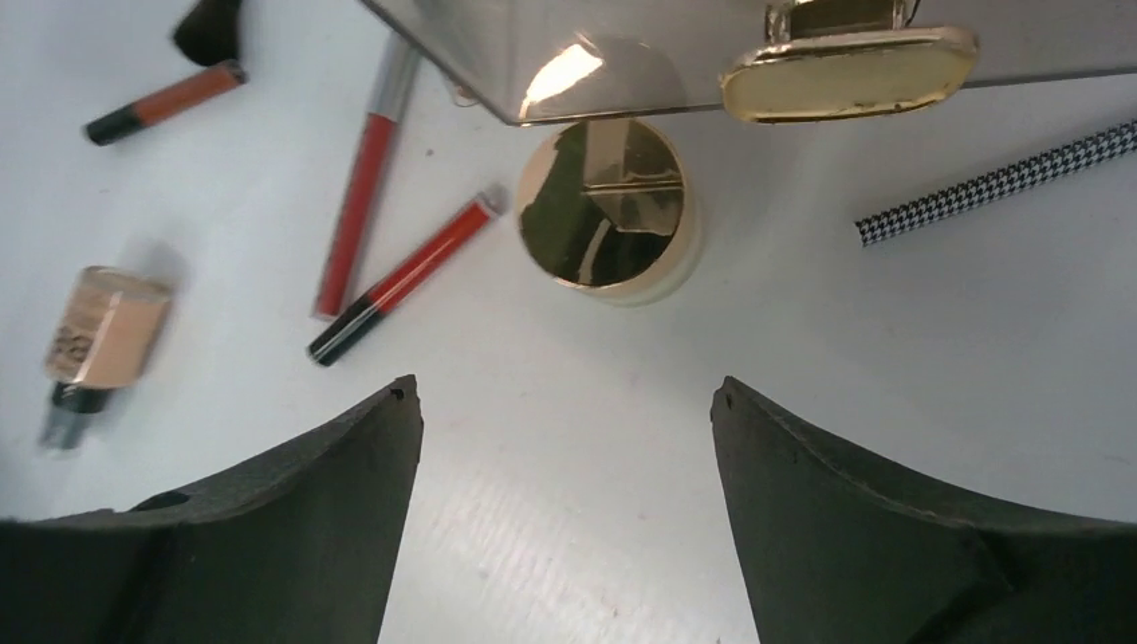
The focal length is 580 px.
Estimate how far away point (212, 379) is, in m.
0.284
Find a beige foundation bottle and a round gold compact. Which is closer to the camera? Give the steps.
Beige foundation bottle: at (111, 321), depth ≈ 27.1 cm
Round gold compact: at (605, 204), depth ≈ 17.7 cm
Depths: 17.7 < 27.1
Closer to the camera: round gold compact
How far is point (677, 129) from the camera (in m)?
0.218
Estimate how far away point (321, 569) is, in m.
0.089
